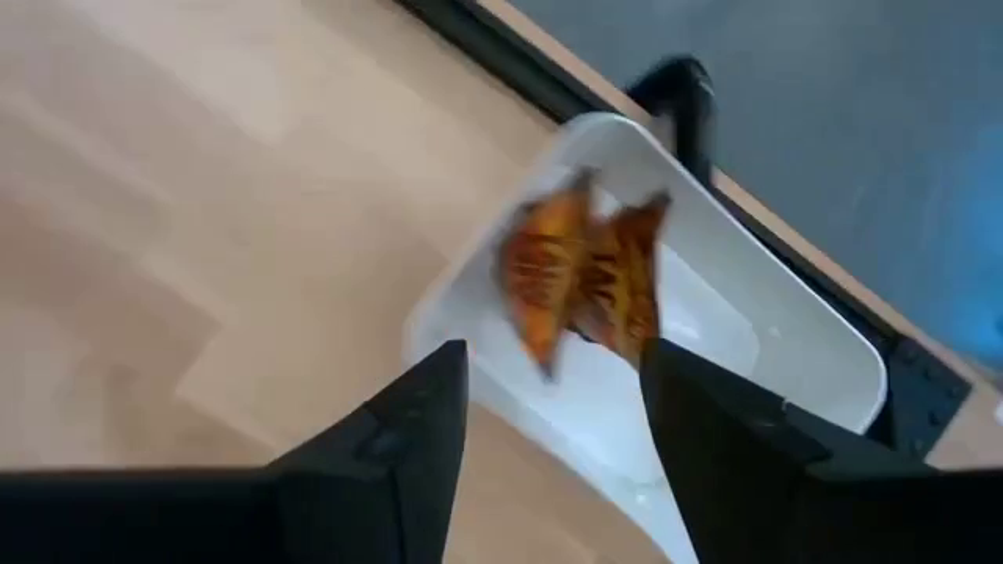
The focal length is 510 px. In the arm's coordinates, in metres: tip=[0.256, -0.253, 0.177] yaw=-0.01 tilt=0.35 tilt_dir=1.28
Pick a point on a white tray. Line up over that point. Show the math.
White tray: pixel (743, 314)
Where the gripper would land: (487, 308)
Gap right in the image ≈ 0.155 m
Gap up in the image ≈ -0.004 m
Image right, in the arm's axes = (cos(yaw), sin(yaw)) = (cos(-0.01), sin(-0.01)) = (1.000, -0.010)
Image up, in the arm's axes = (-sin(yaw), cos(yaw)) = (0.010, 1.000)
Move = gap right × image right + gap up × image up = 0.155 × (1.000, -0.010) + (-0.004) × (0.010, 1.000) = (0.155, -0.006) m
Target = tip + move = (0.256, -0.253) + (0.155, -0.006) = (0.411, -0.259) m
Distance to move = √(0.155² + (-0.006)²) = 0.155 m
Lined up already (within 0.02 m)? 0.155 ≥ 0.02, so no
